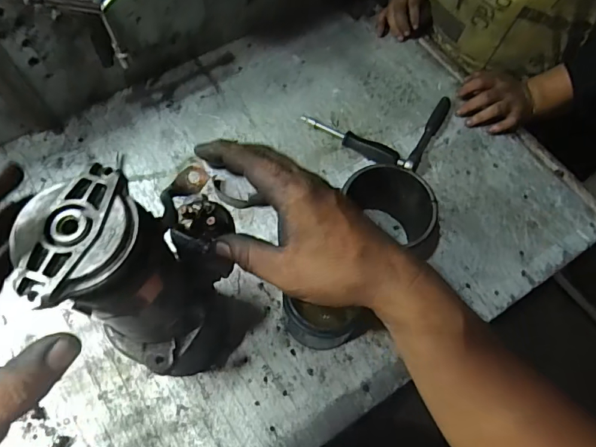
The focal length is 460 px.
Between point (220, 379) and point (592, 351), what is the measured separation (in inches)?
53.27

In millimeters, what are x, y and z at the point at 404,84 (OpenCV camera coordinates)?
(167, -218, 717)

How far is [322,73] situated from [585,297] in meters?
1.306

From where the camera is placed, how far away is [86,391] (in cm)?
52.5

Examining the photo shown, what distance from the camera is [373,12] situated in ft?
2.564

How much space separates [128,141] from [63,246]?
448 millimetres

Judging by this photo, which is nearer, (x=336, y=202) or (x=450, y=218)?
(x=336, y=202)

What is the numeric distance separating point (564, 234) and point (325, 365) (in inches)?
14.36

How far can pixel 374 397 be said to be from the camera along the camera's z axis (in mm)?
536

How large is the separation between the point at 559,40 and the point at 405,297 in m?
0.530

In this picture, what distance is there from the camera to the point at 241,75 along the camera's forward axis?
722mm

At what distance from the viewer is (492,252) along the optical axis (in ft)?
1.996

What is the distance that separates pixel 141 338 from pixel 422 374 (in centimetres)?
24.4

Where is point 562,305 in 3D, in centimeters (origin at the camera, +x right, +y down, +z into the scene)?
(86.0, 26.7, 150.6)

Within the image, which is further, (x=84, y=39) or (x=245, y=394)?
(x=84, y=39)

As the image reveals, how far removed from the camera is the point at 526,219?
2.055 ft

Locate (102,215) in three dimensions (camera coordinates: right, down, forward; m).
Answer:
(-0.114, -0.005, 0.264)

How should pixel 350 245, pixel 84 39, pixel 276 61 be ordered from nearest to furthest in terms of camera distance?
pixel 350 245 → pixel 84 39 → pixel 276 61

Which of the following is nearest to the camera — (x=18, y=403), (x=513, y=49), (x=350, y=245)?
(x=18, y=403)

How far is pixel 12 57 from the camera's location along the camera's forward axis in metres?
0.560

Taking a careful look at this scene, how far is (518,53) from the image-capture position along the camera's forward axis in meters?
0.662

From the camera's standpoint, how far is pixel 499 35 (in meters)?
0.654

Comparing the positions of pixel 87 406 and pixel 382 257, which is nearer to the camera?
pixel 382 257
